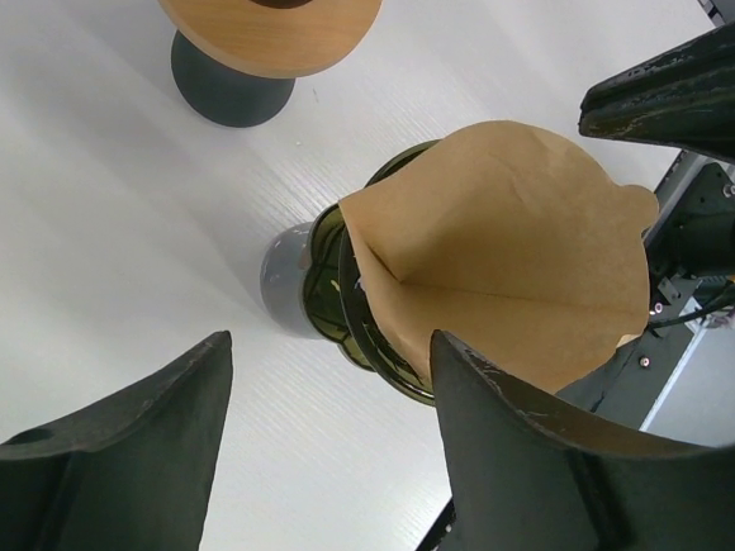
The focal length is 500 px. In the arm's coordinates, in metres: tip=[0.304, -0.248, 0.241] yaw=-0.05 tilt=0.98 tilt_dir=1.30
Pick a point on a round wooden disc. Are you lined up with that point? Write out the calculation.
Round wooden disc: at (260, 41)
Spot straight below the gripper: (235, 325)
Gap right in the picture ≈ -0.007 m, ignoring height (the point only appears right of the landing spot because of the viewpoint)
Gap up in the picture ≈ 0.139 m
Picture right, in the arm's axes = (cos(yaw), sin(yaw)) = (cos(-0.05), sin(-0.05)) = (0.999, -0.050)
Picture up, in the arm's axes = (-sin(yaw), cos(yaw)) = (0.050, 0.999)
Move = gap right * picture right + gap up * picture up = -0.007 * (0.999, -0.050) + 0.139 * (0.050, 0.999) = (0.000, 0.139) m
New position = tip + move = (0.304, -0.248) + (0.000, 0.139) = (0.304, -0.109) m
Length of the move = sqrt(0.000^2 + 0.139^2) = 0.139 m
Lined up (within 0.02 m)? 0.139 >= 0.02, so no
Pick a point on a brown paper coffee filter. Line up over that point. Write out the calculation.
Brown paper coffee filter: at (502, 241)
Spot straight below the gripper: (235, 325)
Gap right in the picture ≈ 0.083 m
Gap up in the picture ≈ 0.037 m
Picture right, in the arm's axes = (cos(yaw), sin(yaw)) = (cos(-0.05), sin(-0.05)) = (0.999, -0.050)
Picture up, in the arm's axes = (-sin(yaw), cos(yaw)) = (0.050, 0.999)
Move = gap right * picture right + gap up * picture up = 0.083 * (0.999, -0.050) + 0.037 * (0.050, 0.999) = (0.085, 0.033) m
New position = tip + move = (0.304, -0.248) + (0.085, 0.033) = (0.389, -0.215) m
Length of the move = sqrt(0.085^2 + 0.033^2) = 0.091 m
Lined up before the move (within 0.02 m)? 0.091 >= 0.02, so no
